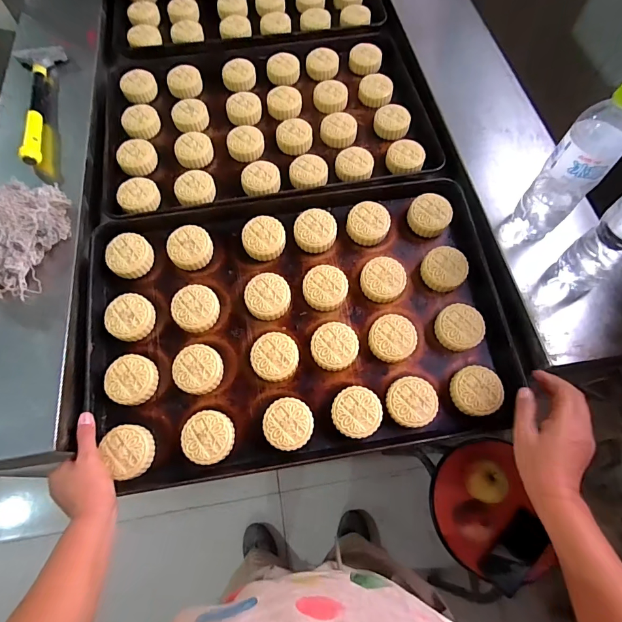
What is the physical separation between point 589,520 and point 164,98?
0.973 meters

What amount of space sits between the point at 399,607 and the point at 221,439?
279 mm

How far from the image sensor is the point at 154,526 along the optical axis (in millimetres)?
1126

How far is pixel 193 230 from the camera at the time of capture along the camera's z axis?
0.593 metres

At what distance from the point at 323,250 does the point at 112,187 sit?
0.391m

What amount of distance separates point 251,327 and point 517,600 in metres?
1.230

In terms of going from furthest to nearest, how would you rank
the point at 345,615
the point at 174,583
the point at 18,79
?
the point at 174,583
the point at 18,79
the point at 345,615

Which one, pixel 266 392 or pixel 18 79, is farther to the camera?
pixel 18 79

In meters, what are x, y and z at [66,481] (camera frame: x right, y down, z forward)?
(-0.291, 0.203, 0.452)

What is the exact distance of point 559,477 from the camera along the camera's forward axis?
402 millimetres

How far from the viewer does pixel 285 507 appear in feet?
4.061

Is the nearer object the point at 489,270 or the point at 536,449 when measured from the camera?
the point at 536,449

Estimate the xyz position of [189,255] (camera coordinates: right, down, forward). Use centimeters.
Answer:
(-18.5, -8.4, 58.1)

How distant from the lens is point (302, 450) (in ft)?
1.687

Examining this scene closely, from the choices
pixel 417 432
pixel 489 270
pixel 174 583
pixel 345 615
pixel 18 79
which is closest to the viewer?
pixel 345 615

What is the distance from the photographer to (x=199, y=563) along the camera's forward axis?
1122 millimetres

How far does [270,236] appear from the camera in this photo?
59.1 cm

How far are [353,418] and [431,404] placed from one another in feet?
0.357

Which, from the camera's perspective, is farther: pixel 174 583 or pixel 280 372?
pixel 174 583

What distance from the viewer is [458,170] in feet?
2.147

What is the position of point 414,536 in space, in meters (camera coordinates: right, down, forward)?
(0.327, 0.713, 1.201)

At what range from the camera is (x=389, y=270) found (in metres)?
0.572

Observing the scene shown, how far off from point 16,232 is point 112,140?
25.9 centimetres
